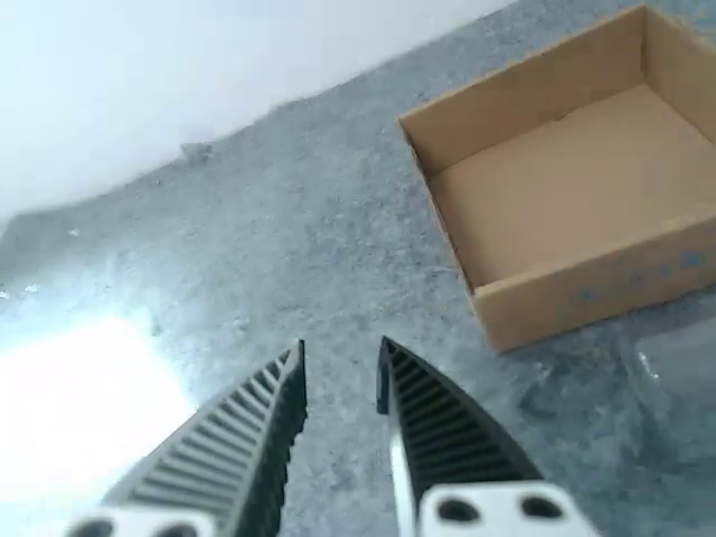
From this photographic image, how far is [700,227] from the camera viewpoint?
0.213 meters

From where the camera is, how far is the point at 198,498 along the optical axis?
7.8 cm

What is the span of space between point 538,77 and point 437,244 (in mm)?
131

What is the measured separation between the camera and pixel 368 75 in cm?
54.2

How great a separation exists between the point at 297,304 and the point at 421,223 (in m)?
0.108

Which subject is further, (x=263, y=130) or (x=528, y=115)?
(x=263, y=130)

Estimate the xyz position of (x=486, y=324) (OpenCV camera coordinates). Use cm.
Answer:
(6.4, 2.6, 25.1)

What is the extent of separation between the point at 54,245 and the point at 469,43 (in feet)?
1.692

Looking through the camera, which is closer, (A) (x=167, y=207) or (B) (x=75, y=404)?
(B) (x=75, y=404)

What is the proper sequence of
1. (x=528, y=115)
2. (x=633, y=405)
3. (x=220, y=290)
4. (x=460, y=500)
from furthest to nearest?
1. (x=220, y=290)
2. (x=528, y=115)
3. (x=633, y=405)
4. (x=460, y=500)

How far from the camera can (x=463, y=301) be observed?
0.304 meters

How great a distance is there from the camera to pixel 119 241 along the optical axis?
54.6 cm

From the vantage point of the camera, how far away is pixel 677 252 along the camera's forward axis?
22.3 centimetres

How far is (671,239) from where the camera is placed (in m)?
0.217

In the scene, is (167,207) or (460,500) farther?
(167,207)

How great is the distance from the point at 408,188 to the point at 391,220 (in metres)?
0.035

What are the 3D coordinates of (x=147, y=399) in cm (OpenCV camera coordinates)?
(-15.4, 9.4, 37.2)

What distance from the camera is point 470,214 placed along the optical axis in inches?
13.65

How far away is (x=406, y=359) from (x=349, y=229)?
11.17 inches

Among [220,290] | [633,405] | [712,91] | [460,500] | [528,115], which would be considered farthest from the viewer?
[220,290]

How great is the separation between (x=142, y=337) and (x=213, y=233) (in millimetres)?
116

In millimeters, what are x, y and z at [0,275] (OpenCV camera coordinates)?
(-425, 4, 602)

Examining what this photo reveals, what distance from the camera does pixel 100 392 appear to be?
1.316ft
